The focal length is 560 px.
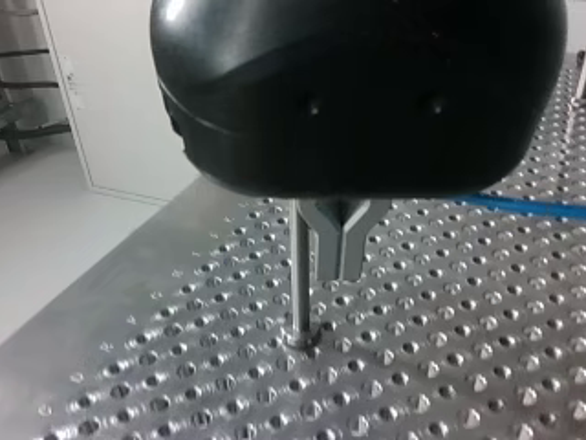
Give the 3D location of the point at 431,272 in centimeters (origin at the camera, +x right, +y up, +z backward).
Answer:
(7.6, -2.9, -30.6)

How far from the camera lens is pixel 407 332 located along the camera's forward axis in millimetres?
266

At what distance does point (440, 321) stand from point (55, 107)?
1.923 metres

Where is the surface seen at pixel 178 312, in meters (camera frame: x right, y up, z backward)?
(-0.058, -0.047, -0.283)

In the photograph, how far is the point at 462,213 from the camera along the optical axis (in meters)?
0.353

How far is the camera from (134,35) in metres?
1.397

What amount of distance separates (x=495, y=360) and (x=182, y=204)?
221 mm

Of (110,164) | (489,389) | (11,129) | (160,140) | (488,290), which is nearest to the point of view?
(489,389)

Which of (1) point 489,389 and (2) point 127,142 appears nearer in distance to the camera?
(1) point 489,389

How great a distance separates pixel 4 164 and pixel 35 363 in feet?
6.384

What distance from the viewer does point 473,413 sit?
0.741 ft

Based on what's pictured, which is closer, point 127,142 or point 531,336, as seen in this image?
point 531,336

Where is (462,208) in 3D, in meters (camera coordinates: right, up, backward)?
(0.109, 0.008, -0.358)

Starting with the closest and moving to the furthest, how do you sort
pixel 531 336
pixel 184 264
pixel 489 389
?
pixel 489 389
pixel 531 336
pixel 184 264

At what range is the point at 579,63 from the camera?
0.581 m

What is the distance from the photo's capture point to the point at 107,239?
1564mm

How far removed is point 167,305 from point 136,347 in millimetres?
31

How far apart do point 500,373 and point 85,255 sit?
1417 millimetres

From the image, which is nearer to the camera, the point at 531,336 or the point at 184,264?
the point at 531,336

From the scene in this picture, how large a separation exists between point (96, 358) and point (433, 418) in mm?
153

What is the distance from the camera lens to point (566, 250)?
1.040 feet

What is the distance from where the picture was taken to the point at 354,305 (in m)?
0.283

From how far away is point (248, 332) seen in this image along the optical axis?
0.881 ft
